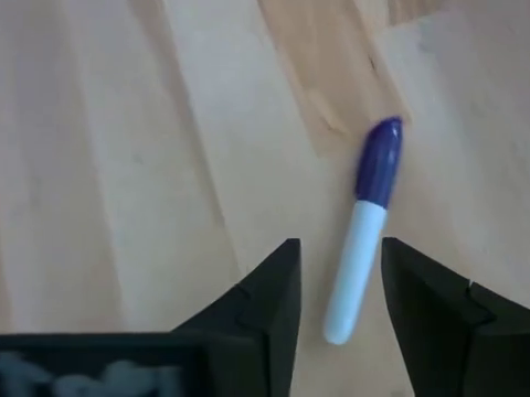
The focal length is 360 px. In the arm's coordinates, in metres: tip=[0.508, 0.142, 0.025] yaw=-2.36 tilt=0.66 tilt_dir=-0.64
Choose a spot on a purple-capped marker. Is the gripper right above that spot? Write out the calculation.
Purple-capped marker: at (361, 236)
Where the gripper would land: (350, 266)
Error right in the picture: about 0.004 m
Error up in the picture: about 0.011 m
Picture right, in the arm's axes = (cos(yaw), sin(yaw)) = (cos(-2.36), sin(-2.36)) = (-0.710, -0.704)
Picture up, in the arm's axes = (-sin(yaw), cos(yaw)) = (0.704, -0.710)
Move = error right * picture right + error up * picture up = 0.004 * (-0.710, -0.704) + 0.011 * (0.704, -0.710) = (0.005, -0.011) m
Target = tip + move = (0.508, 0.142) + (0.005, -0.011) = (0.513, 0.131) m
Distance to move = sqrt(0.005^2 + (-0.011)^2) = 0.012 m
Lined up (within 0.02 m)? 0.012 < 0.02, so yes
